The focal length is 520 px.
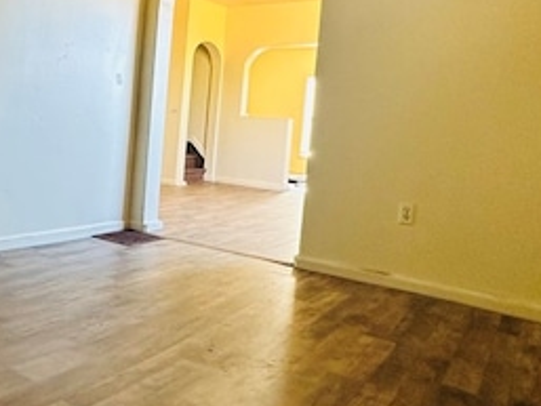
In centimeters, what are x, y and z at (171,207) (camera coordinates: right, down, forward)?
(-107, 2, 532)

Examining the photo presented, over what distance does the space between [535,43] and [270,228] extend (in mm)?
2503

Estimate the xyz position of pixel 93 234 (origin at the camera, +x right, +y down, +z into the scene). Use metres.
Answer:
(-1.28, 0.21, 3.55)

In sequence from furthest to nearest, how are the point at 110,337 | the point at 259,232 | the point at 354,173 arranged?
the point at 259,232 → the point at 354,173 → the point at 110,337

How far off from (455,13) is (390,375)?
1.90 metres

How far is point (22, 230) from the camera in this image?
299 cm

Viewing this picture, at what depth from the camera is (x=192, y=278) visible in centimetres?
286

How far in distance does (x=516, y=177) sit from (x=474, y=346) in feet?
3.03

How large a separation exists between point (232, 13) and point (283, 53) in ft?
5.24

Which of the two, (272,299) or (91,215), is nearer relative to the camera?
(272,299)

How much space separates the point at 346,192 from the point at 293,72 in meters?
6.76

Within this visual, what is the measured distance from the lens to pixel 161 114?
3.89 m

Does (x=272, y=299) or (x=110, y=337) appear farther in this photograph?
(x=272, y=299)

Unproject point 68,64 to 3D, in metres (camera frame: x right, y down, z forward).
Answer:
(-1.31, -0.90, 3.07)

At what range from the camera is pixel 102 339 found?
1.93m

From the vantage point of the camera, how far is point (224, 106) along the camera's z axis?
27.2 ft

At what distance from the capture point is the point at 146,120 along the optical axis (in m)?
3.79

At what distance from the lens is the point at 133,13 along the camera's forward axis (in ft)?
11.7

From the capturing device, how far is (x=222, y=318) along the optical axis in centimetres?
235

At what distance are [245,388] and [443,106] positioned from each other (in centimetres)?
192

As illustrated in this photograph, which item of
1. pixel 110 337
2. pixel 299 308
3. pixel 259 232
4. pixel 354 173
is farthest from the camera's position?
pixel 259 232

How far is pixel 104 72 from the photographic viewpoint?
3384mm
